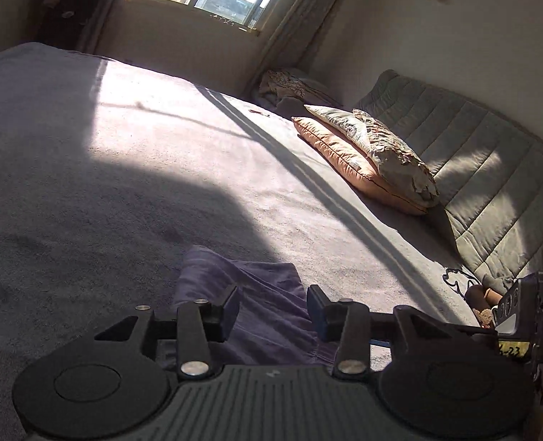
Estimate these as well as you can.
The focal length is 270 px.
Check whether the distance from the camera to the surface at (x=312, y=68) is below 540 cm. Yes
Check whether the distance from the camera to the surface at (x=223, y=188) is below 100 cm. Yes
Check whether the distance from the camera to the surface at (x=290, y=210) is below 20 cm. No
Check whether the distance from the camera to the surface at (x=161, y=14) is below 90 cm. No
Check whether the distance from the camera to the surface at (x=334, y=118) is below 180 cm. Yes
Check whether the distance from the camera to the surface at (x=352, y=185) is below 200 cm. Yes
